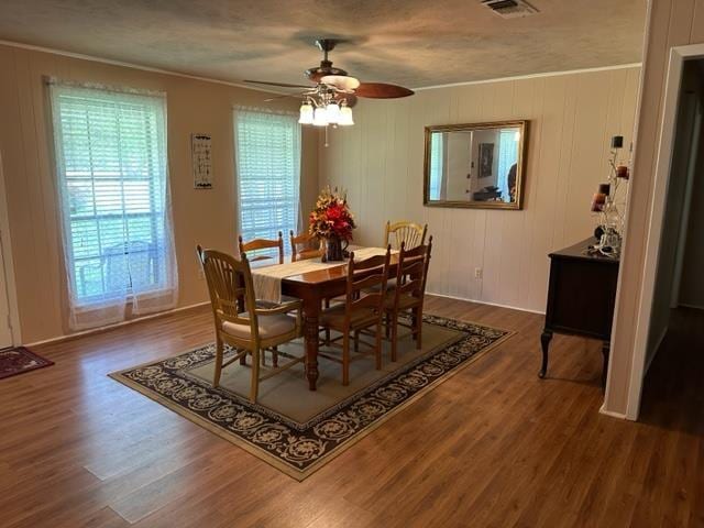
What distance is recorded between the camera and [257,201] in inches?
227

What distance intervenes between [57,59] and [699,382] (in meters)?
5.48

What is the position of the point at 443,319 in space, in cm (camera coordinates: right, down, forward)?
(91, 55, 484)

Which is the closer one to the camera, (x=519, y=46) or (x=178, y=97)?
(x=519, y=46)

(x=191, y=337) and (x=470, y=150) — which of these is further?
(x=470, y=150)

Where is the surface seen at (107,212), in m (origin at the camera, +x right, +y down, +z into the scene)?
(-2.21, -0.46, 4.40)

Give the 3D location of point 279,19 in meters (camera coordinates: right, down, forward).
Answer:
(-0.45, -1.54, 3.06)

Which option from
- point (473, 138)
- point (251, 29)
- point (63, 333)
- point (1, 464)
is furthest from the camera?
point (473, 138)

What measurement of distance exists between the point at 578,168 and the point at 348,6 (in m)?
2.96

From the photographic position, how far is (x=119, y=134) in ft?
14.4

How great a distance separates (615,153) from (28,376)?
507cm

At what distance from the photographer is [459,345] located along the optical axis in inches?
161

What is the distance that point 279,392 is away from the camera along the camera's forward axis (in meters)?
3.21

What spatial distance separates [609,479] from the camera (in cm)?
233

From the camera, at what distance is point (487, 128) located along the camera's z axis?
5.11 m

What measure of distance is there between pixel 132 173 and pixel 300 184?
88.1 inches

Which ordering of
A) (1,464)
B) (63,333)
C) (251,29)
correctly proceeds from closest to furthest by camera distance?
(1,464)
(251,29)
(63,333)

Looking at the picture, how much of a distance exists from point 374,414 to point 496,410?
0.76 m

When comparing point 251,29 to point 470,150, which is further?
point 470,150

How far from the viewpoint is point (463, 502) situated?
217cm

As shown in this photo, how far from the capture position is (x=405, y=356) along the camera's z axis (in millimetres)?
3832

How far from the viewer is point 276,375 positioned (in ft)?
11.4

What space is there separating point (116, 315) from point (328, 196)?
2425 millimetres
